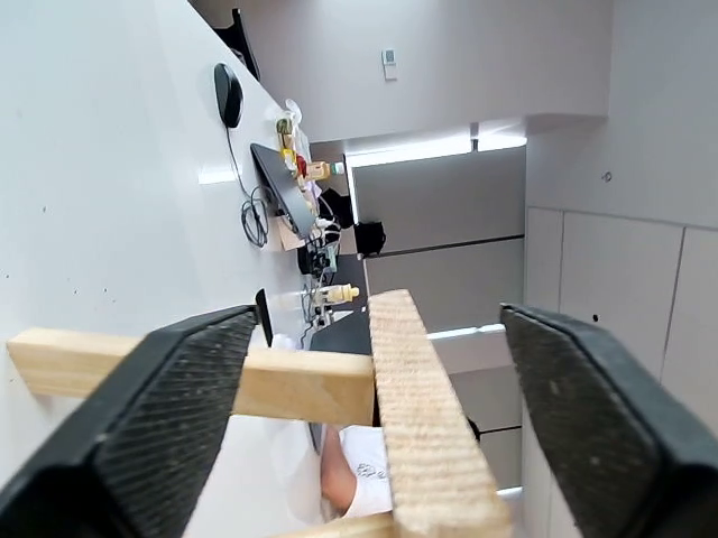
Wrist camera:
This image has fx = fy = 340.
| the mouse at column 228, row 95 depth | 23.5 in. |
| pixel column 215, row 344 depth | 3.1 in. |
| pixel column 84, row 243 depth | 10.2 in. |
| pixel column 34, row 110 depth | 8.9 in. |
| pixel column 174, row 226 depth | 15.5 in. |
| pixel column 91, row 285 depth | 10.3 in. |
